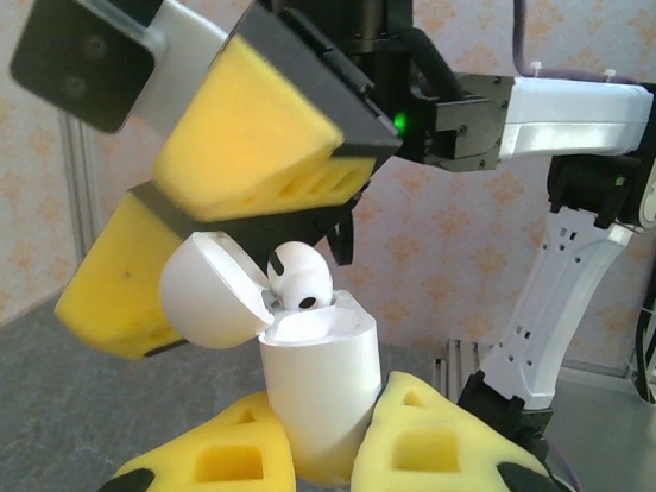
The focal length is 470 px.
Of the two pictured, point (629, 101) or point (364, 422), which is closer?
point (364, 422)

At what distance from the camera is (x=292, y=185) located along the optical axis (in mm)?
106

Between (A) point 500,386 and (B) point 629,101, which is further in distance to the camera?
(A) point 500,386

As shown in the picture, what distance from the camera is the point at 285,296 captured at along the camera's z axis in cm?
9.0

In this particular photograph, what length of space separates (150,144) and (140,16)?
2.441 ft

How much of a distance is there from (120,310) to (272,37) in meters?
0.083

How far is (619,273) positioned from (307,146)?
0.782 metres

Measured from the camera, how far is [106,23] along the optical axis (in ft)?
0.500

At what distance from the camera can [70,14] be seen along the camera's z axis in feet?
0.487

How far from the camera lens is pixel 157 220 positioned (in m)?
0.157

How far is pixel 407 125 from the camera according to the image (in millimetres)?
254

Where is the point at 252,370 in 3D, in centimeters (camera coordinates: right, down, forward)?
(-11.5, 18.9, 71.4)

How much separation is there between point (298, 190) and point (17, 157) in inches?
33.01

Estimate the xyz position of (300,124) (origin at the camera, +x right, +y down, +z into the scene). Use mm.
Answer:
(-6, -26, 98)

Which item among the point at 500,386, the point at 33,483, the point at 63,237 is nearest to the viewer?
the point at 500,386

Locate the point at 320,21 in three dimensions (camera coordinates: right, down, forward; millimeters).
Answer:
(-4, -103, 212)

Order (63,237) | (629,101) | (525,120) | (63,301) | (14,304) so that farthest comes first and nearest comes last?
(63,237) → (14,304) → (629,101) → (525,120) → (63,301)

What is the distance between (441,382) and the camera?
73.4cm

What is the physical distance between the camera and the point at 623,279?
0.730 meters

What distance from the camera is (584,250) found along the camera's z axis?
0.427 metres

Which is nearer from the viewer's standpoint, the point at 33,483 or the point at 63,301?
the point at 63,301

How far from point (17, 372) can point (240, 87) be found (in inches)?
29.40

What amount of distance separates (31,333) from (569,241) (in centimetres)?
79.3
